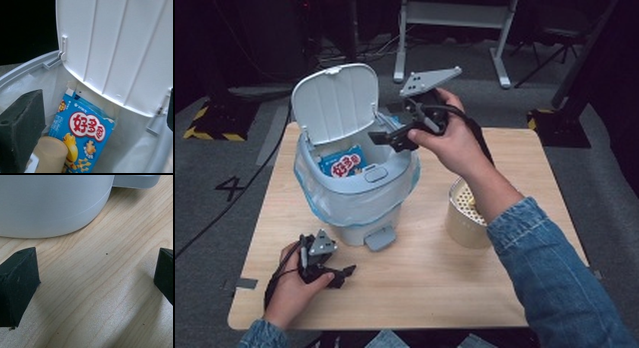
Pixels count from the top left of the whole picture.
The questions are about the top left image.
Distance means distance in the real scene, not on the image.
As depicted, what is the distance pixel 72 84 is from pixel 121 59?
0.369 feet

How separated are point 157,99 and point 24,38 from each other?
1288 millimetres

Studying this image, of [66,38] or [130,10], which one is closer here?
[130,10]

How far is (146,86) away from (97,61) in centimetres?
6.4

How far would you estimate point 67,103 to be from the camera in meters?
0.28

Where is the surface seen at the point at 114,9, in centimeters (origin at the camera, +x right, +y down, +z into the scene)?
(2.7, -7.5, 15.7)

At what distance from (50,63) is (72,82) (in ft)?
0.17

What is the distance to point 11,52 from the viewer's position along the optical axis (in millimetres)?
1309

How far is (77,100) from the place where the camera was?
27.9 cm

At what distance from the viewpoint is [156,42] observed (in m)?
0.15

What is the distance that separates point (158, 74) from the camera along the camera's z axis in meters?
0.16

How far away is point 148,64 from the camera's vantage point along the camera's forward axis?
0.16m

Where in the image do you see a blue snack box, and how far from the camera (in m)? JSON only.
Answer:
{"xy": [85, 143], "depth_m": 0.272}

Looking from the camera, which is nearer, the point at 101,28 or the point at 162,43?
the point at 162,43

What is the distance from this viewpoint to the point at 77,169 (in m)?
0.28

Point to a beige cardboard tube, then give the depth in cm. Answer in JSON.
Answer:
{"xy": [51, 157], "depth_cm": 25.9}

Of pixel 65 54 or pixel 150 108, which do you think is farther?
pixel 65 54

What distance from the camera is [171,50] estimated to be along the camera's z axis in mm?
140

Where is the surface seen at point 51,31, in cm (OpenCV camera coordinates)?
(-27.5, -43.7, 130.8)
